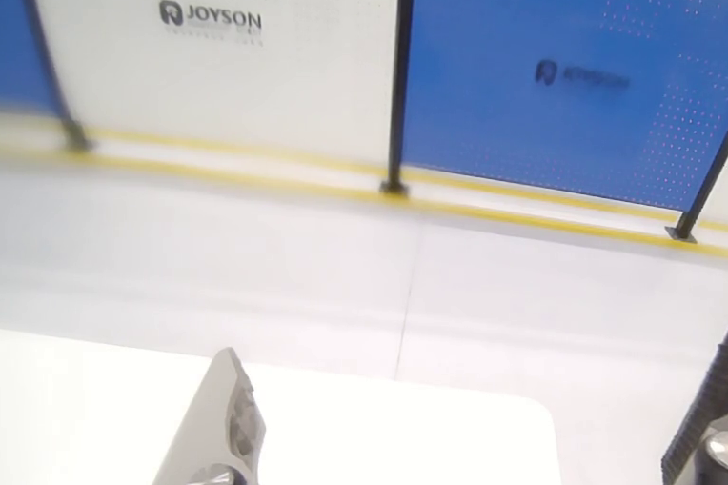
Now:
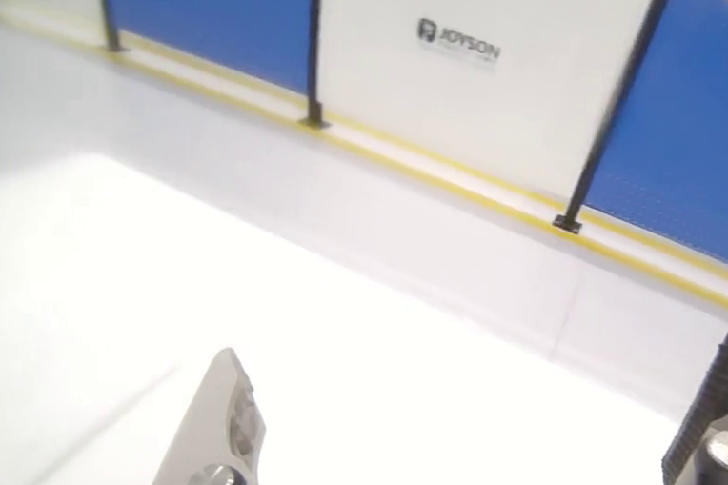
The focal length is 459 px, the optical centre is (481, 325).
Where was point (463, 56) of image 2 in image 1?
[222, 33]
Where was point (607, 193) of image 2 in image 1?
[421, 147]
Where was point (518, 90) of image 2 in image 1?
[297, 59]
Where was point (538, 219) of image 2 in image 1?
[362, 191]
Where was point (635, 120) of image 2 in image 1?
[427, 66]
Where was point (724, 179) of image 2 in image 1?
[530, 108]
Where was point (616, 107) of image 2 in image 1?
[404, 56]
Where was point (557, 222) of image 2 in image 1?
[383, 189]
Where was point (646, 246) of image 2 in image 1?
[478, 191]
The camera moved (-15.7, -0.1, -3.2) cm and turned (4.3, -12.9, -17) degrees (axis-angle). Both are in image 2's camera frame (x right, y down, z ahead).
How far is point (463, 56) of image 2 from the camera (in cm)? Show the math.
In image 1: (222, 33)
Lens distortion: too large to triangulate
Depth by eye ~ 199.1 cm
